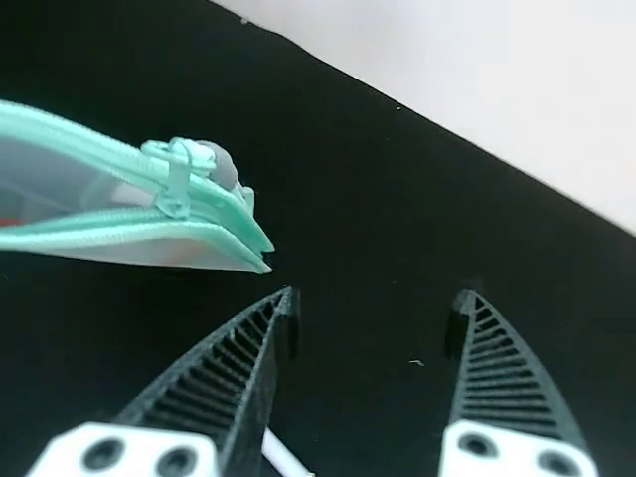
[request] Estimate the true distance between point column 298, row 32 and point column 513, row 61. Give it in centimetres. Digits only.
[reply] 20.2
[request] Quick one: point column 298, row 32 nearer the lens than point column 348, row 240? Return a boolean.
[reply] False
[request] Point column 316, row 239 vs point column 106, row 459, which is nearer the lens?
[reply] point column 106, row 459
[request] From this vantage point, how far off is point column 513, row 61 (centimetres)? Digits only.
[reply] 39.4
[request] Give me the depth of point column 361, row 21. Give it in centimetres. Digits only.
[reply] 41.9
